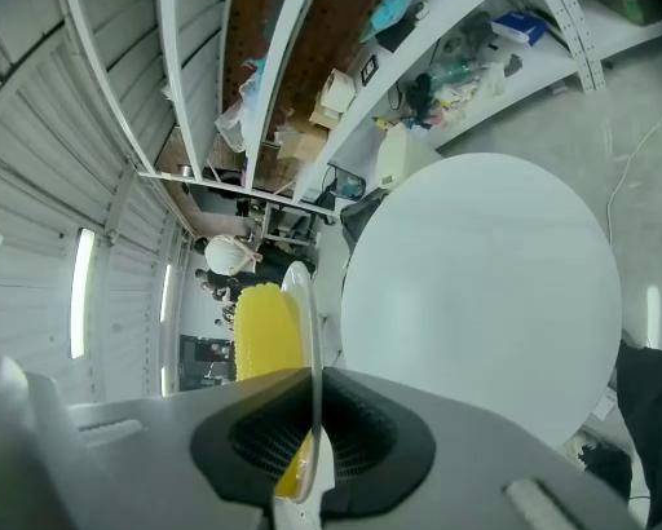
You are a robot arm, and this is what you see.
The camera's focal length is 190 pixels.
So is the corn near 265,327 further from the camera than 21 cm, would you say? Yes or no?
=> No
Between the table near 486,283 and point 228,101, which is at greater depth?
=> Farther: point 228,101
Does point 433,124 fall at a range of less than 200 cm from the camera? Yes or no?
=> Yes
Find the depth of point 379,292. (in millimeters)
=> 378 mm or so.
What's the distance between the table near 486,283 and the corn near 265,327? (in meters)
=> My estimate is 0.244 m.
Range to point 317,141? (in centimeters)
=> Somewhere near 100.8 cm.
